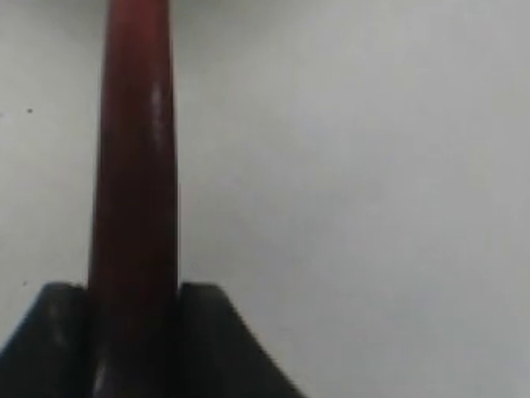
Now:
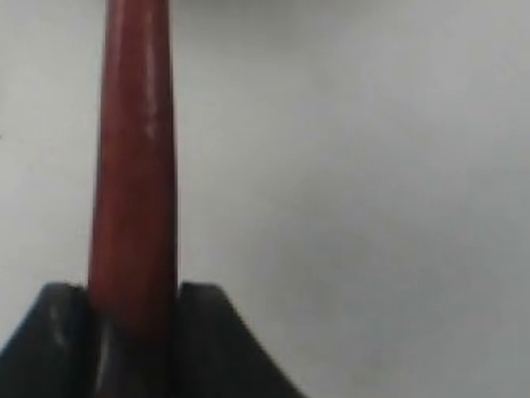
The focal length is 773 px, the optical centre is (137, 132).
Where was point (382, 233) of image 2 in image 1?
[249, 249]
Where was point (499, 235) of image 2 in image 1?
[348, 253]
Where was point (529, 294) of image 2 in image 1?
[365, 309]
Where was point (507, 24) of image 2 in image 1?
[383, 58]
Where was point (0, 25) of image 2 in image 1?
out of view
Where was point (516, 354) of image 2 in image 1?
[347, 363]
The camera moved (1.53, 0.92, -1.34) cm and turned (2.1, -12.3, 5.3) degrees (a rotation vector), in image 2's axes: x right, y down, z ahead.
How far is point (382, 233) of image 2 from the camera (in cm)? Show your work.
Same point in image 1: (249, 249)
Lens distortion: small
With the camera's turn undone = (249, 249) rotated by (-2.1, 12.3, -5.3) degrees = (440, 266)
Shift in x = 440 − 382 = 58 px
Pixels from centre = 440 − 137 = 303 px
Depth = (focal length × move right − pixels from centre × move ahead) ÷ shift = (773 × 1.53 − 303 × (-1.34)) ÷ 58 = (1182.69 − (-406.02)) ÷ 58 = 1588.71 ÷ 58 = 27.4 cm
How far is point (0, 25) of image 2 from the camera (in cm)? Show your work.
Same point in image 1: out of view, so can't triangulate
Estimated depth ≈ 18.6 cm
